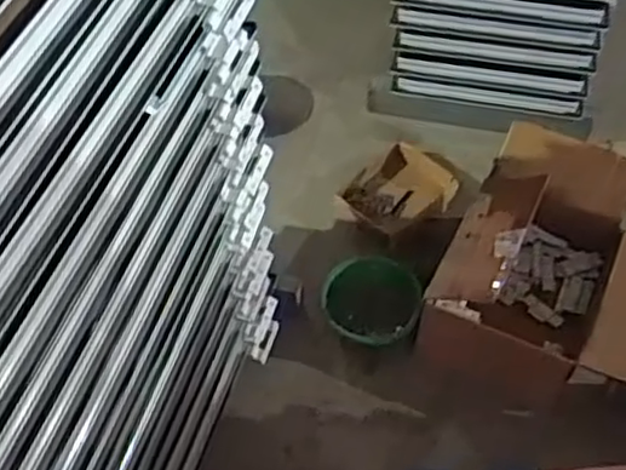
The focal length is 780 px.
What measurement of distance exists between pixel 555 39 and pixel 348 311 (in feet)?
2.79

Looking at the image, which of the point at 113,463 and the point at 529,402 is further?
the point at 529,402

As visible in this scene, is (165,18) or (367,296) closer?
(165,18)

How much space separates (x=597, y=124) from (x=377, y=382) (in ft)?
3.16

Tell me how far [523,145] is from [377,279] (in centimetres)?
48.2

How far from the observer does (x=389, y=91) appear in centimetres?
207.8

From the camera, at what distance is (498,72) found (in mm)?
2003

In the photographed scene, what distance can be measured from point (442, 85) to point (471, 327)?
71.3 cm

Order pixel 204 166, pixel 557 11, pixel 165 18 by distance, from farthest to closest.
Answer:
pixel 557 11 → pixel 204 166 → pixel 165 18

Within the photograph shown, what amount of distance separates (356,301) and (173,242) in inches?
23.69

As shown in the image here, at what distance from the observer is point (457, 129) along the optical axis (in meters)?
2.14

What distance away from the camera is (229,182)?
120.3 centimetres

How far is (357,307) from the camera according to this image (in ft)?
5.55

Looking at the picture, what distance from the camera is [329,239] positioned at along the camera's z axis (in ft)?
5.88

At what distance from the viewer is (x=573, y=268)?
1.81 metres

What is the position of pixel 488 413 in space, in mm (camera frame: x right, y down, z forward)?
(371, 377, 1637)

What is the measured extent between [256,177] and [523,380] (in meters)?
0.79

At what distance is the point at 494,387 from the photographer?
1650mm

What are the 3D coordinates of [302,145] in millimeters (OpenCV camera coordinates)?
(-29, -239, 2085)

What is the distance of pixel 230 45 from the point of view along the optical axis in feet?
3.42

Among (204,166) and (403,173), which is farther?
(403,173)

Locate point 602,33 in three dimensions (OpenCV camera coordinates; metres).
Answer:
(0.684, -0.476, 1.828)

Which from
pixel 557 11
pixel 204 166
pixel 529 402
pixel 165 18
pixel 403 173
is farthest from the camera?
pixel 403 173
